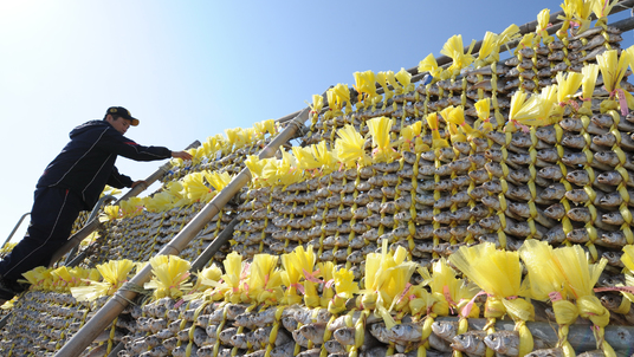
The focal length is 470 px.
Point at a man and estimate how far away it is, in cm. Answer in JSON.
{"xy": [71, 194], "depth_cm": 311.1}
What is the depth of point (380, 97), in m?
2.43
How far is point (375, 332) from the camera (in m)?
1.22
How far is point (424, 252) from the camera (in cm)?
173.5
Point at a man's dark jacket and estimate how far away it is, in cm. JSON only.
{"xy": [95, 161], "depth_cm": 320.0}
